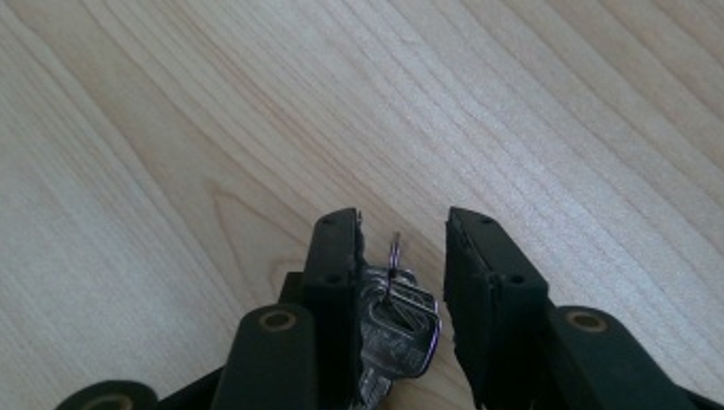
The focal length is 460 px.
What is the true 3D distance from pixel <181, 275> to the spot at <395, 334>? Answer in inches. Round it. Just the number. -> 3
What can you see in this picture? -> A black two-jawed gripper and some metal keys on a ring, over a pale wood-grain surface.
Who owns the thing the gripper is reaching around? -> I can't tell from the photo who owns it.
Is pixel <714, 277> more distant from the camera than 6.4 inches? (Y/N) -> N
Can you tell if the spot at <395, 334> is more than 10 inches away from the camera? (Y/N) -> N
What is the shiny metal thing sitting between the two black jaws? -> Keys on a ring
